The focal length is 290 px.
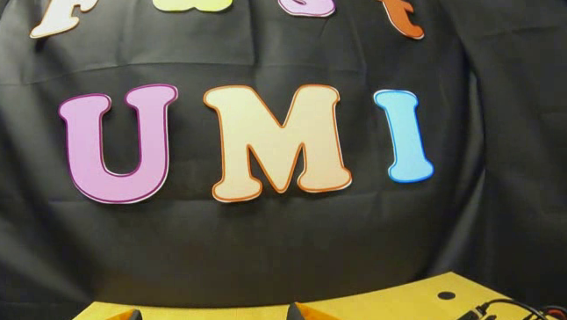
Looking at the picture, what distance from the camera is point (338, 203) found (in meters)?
0.674

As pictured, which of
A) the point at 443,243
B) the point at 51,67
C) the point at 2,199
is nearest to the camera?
the point at 2,199

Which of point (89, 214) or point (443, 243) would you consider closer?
point (89, 214)

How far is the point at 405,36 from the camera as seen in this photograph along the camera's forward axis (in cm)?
82.2

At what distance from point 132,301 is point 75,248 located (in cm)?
22.8

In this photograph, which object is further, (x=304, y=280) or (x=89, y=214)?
(x=304, y=280)

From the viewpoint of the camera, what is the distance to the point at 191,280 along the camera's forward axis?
0.610m

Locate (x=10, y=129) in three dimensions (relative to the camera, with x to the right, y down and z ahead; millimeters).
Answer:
(-717, -125, 489)

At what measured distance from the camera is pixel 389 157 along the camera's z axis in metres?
0.714

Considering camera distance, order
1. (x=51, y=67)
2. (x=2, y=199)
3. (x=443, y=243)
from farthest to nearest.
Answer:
(x=443, y=243) > (x=51, y=67) > (x=2, y=199)

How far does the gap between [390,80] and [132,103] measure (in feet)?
2.295

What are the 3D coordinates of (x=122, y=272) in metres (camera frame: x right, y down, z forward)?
(-0.396, 0.324, 0.569)

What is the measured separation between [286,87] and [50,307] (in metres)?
0.928

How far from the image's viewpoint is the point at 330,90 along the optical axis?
698mm

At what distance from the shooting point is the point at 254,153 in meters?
0.643

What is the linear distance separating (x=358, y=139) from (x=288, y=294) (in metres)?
0.484

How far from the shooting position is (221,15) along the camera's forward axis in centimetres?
69.5

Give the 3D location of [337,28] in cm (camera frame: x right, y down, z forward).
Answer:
(18.7, -45.2, 76.8)

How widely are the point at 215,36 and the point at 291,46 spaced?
207mm

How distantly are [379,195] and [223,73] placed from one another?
0.522 meters

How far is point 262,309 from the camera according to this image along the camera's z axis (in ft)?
2.025

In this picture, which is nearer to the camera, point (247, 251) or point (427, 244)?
point (247, 251)

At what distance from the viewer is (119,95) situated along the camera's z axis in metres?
0.591
